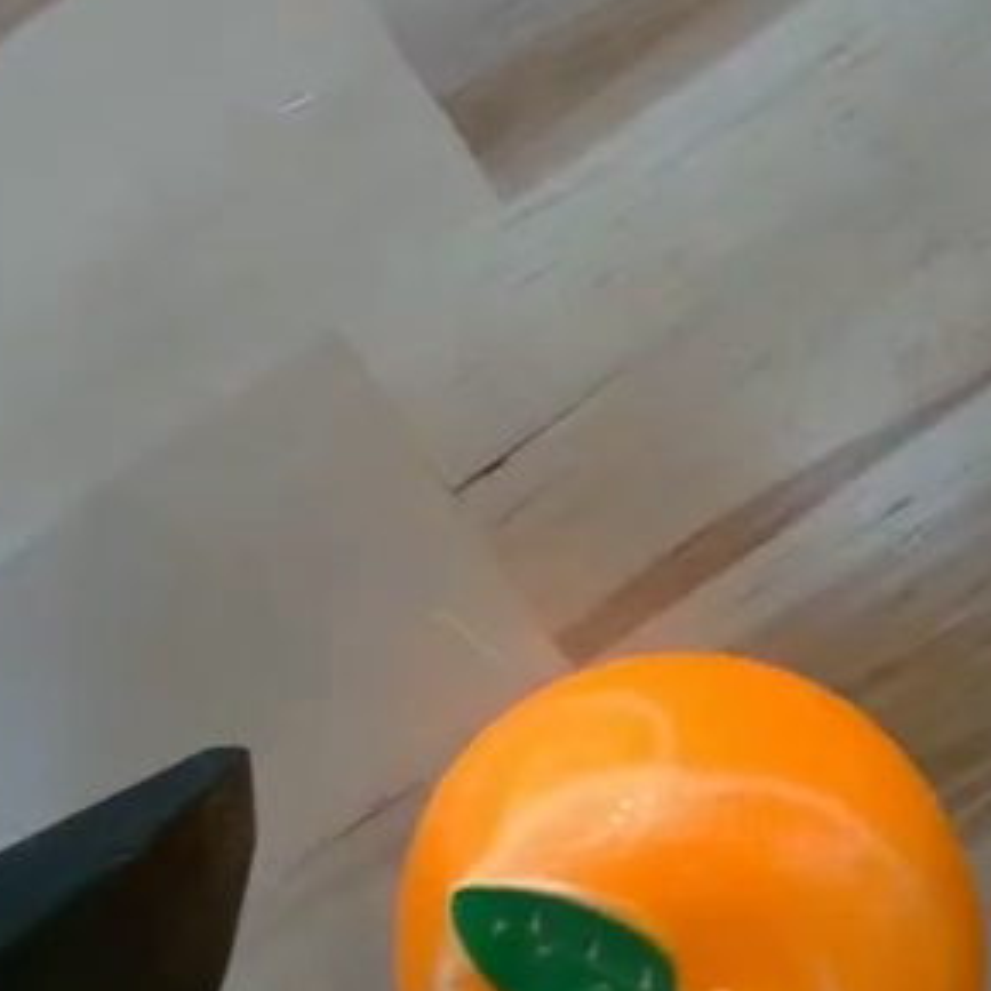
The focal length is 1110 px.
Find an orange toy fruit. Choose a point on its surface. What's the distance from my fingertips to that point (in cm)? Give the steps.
Where the fingertips would meet: pixel (664, 810), depth ~ 11.0 cm
Orange toy fruit: pixel (690, 930), depth ~ 8.0 cm
Forward = object depth - fingertip depth = 8.0 - 11.0 = -3.0 cm
Right of the fingertips ~ -0.1 cm
Down from the fingertips ~ 0.4 cm
Straight-line distance = sqrt(forward**2 + right**2 + down**2) = sqrt((-3.0)**2 + (-0.1)**2 + 0.4**2) = 3.0 cm
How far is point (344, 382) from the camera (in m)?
0.114
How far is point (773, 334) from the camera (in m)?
0.115
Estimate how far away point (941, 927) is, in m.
0.083
